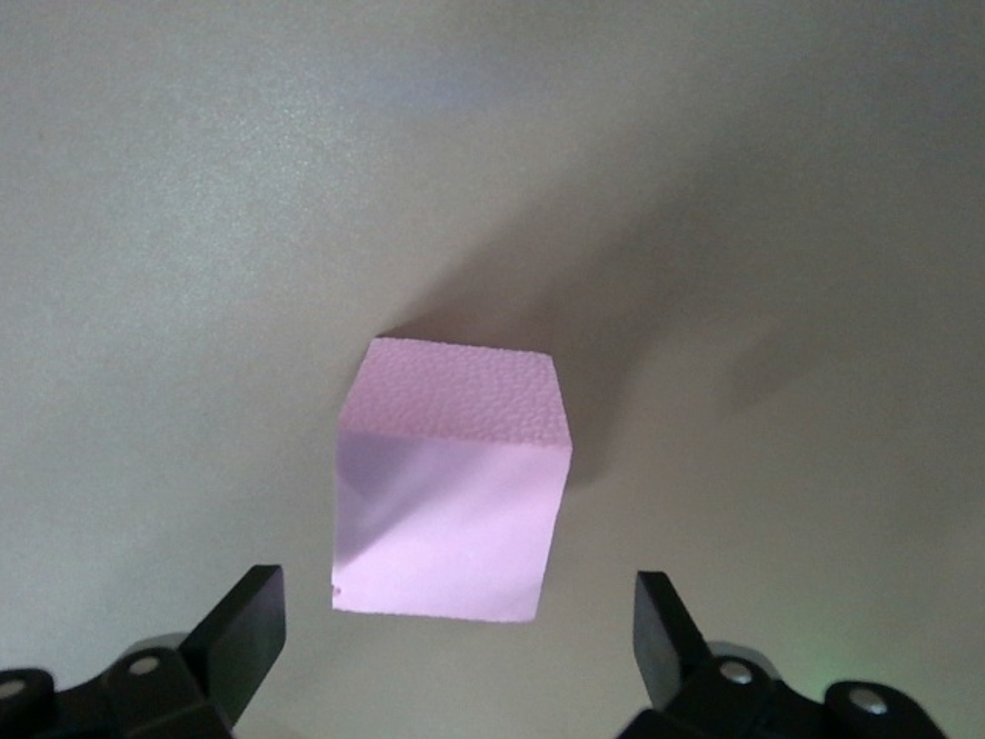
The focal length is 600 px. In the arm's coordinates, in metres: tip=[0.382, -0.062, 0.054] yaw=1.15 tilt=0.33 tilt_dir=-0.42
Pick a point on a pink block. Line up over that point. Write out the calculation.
Pink block: pixel (453, 454)
Where the gripper would land: (460, 590)
Error right in the image ≈ 0.000 m
Error up in the image ≈ 0.045 m
Image right, in the arm's axes = (cos(yaw), sin(yaw)) = (cos(1.15), sin(1.15)) = (0.408, 0.913)
Image up, in the arm's axes = (-sin(yaw), cos(yaw)) = (-0.913, 0.408)
Move = error right * image right + error up * image up = 0.000 * (0.408, 0.913) + 0.045 * (-0.913, 0.408) = (-0.041, 0.018) m
Goal = tip + move = (0.382, -0.062) + (-0.041, 0.018) = (0.341, -0.044) m
Length of the move = sqrt((-0.041)^2 + 0.018^2) = 0.045 m
Already lined up (within 0.02 m)? 0.045 >= 0.02, so no
